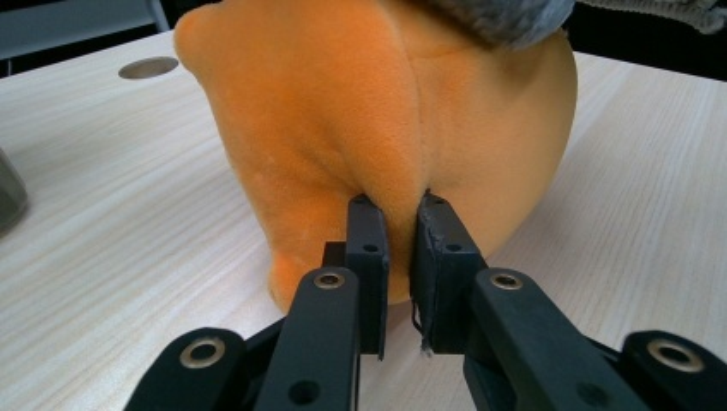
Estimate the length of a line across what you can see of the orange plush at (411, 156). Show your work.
Actual span ~ 11.9 cm
Edge pixels: (228, 156), (561, 156)
Span in the image = 561 - 228 = 333 px
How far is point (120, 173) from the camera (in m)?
0.21
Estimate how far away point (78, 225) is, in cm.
17.9
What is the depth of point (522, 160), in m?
0.12
